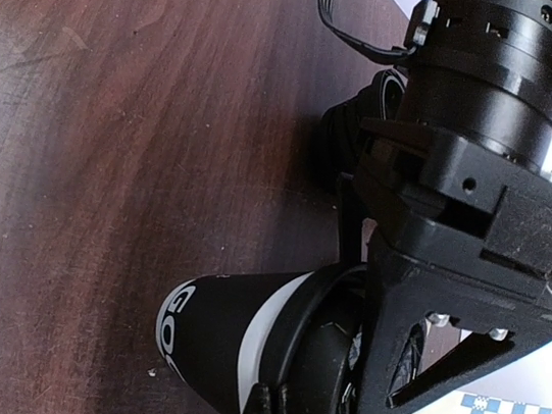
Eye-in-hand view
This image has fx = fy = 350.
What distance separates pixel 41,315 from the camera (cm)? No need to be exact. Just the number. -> 13
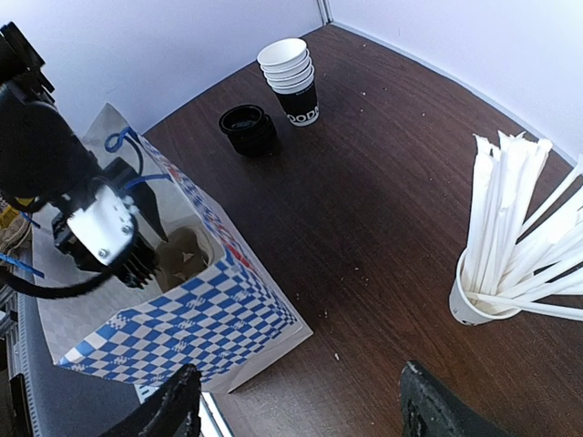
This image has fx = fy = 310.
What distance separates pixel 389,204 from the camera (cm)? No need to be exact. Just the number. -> 46
